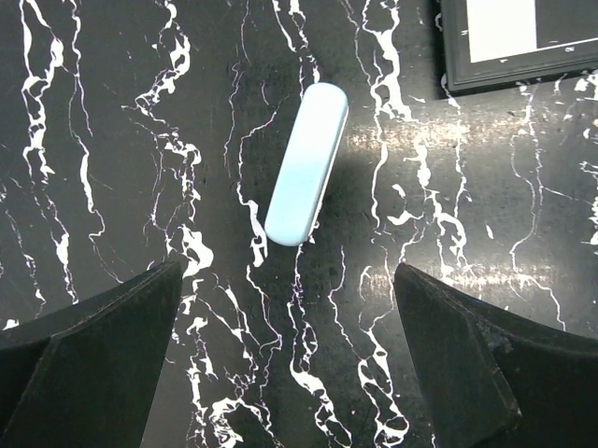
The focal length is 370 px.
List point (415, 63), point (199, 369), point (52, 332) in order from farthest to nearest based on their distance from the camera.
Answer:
point (199, 369) → point (415, 63) → point (52, 332)

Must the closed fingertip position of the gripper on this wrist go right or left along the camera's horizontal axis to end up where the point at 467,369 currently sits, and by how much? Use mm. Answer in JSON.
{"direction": "right", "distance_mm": 45}

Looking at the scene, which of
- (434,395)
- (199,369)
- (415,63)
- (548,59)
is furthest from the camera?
(199,369)

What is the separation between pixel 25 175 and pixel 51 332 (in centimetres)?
30.8

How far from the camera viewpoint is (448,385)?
0.099 meters

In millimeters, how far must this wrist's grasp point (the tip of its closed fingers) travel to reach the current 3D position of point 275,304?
151

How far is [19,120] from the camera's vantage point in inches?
12.09

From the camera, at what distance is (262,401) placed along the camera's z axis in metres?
0.310

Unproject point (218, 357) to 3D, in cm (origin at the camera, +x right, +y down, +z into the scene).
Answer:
(-6.3, 11.1, 31.1)

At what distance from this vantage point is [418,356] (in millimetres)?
122

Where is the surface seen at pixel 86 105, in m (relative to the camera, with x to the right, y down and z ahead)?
(-0.167, -0.098, 0.294)

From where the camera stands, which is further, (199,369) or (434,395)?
(199,369)

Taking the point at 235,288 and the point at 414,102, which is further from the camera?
the point at 235,288

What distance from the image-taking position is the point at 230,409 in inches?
12.49

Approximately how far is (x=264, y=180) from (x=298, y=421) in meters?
0.203

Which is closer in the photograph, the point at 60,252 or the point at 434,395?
the point at 434,395

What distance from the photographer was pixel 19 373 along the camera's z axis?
0.199 feet

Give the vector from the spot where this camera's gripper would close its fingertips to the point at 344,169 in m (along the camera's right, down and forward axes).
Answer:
(0.040, -0.060, 0.117)

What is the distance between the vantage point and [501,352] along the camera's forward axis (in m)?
0.075

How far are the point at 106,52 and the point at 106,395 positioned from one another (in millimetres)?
282

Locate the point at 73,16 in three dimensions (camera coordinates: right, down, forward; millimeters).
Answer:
(-172, -165, 283)

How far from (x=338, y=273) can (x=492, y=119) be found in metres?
0.151

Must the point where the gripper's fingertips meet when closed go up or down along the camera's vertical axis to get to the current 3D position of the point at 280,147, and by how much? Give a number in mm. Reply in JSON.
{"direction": "up", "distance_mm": 77}

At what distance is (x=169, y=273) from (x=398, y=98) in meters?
0.198

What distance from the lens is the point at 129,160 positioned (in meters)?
0.295

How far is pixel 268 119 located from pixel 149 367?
0.199 m

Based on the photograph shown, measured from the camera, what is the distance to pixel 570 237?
24.7cm
